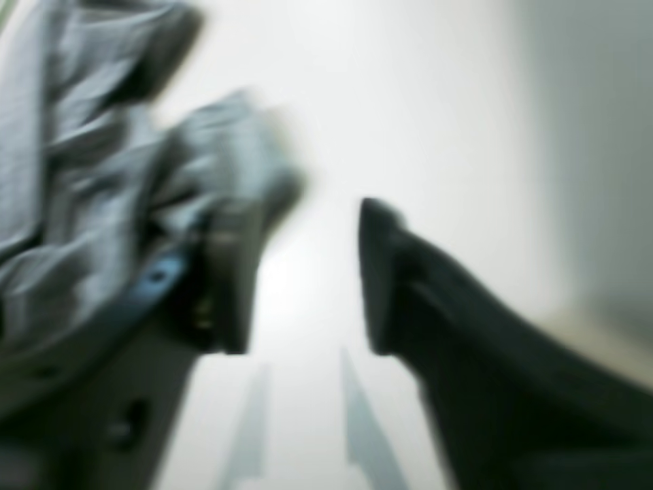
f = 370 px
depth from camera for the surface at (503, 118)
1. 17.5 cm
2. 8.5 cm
1
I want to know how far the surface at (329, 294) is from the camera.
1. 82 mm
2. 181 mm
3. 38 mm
2
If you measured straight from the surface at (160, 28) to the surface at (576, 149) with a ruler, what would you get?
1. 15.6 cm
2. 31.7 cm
2
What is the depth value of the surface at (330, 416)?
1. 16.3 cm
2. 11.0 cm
1
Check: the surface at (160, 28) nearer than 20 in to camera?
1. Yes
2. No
1
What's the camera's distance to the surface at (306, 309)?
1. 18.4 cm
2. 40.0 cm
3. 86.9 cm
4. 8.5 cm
1
